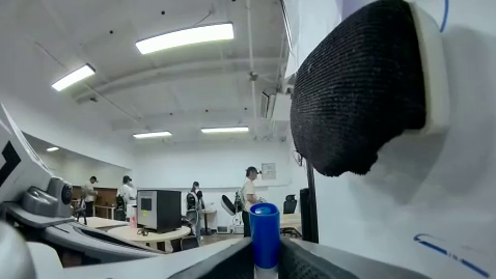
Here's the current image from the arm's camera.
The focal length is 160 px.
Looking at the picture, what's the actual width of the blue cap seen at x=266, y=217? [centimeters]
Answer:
The blue cap seen at x=266, y=217: about 1.7 centimeters.
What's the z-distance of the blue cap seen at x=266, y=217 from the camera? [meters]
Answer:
0.094 meters or so.
